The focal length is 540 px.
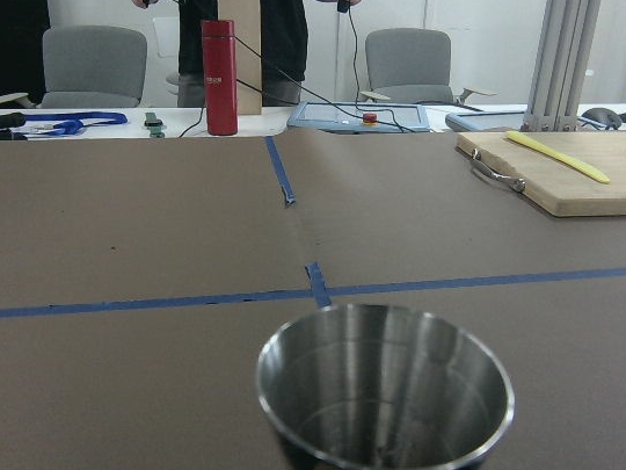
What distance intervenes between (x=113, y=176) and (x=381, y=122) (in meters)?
0.648

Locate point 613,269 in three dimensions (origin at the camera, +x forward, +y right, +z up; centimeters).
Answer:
(39.7, 22.2, -2.6)

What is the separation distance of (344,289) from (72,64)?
2062 mm

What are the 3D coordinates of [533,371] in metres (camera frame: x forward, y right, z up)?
(0.290, 0.118, -0.073)

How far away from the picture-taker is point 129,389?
271 millimetres

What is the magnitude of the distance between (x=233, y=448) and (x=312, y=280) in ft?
0.499

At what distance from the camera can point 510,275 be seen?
15.20 inches

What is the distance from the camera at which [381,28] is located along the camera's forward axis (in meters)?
2.529

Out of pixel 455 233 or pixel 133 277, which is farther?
pixel 455 233

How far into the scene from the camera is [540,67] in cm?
71.0

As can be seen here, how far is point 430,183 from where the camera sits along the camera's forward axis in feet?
1.842

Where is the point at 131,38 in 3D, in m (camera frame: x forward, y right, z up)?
(1.992, -0.676, 0.730)

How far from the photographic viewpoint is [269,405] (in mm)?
107

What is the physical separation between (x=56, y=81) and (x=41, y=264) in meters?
1.984

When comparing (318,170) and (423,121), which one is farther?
(423,121)

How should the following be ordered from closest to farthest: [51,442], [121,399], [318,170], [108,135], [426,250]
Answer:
[51,442] < [121,399] < [426,250] < [318,170] < [108,135]

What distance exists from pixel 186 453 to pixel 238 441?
0.023 metres

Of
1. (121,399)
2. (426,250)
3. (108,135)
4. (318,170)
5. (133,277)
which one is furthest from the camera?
(108,135)

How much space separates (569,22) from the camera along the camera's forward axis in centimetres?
67.9

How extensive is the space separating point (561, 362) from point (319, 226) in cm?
21.9

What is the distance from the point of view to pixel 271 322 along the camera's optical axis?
12.89 inches

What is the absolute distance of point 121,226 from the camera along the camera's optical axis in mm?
447

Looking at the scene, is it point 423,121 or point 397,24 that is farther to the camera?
point 397,24
